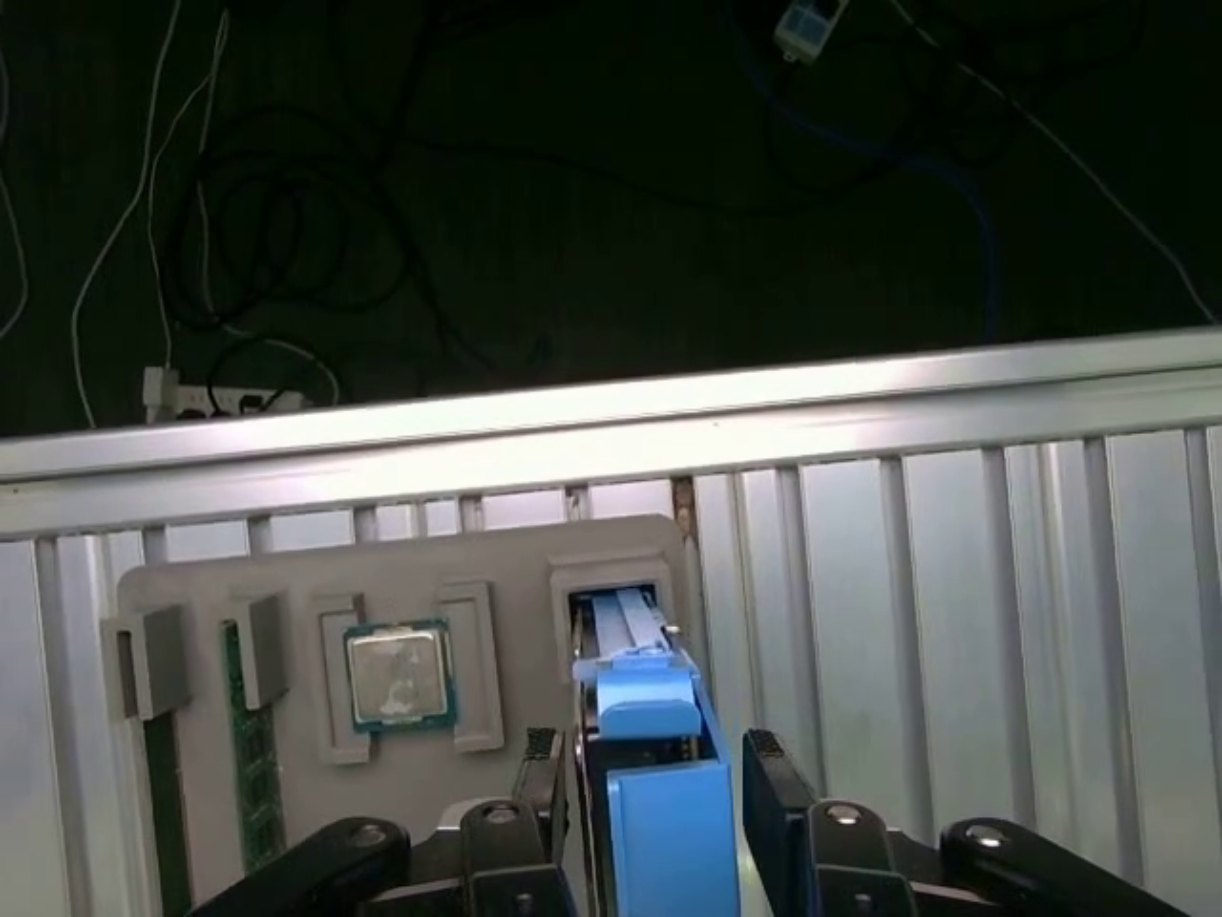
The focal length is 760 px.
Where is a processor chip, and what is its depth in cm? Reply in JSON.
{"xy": [396, 677], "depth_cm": 26.2}
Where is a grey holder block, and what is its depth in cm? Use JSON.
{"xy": [287, 575], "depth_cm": 27.2}
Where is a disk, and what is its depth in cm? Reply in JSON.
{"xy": [657, 820], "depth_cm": 12.4}
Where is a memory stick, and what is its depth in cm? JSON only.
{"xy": [239, 747], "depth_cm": 24.8}
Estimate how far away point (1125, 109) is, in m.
1.142
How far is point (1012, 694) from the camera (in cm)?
28.8
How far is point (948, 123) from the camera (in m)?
1.134
